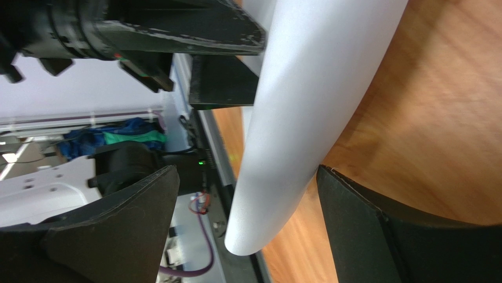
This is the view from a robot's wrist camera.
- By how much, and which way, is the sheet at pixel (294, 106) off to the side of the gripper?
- right 0.021 metres
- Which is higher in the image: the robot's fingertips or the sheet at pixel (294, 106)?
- the sheet at pixel (294, 106)
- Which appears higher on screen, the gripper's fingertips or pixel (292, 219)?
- the gripper's fingertips
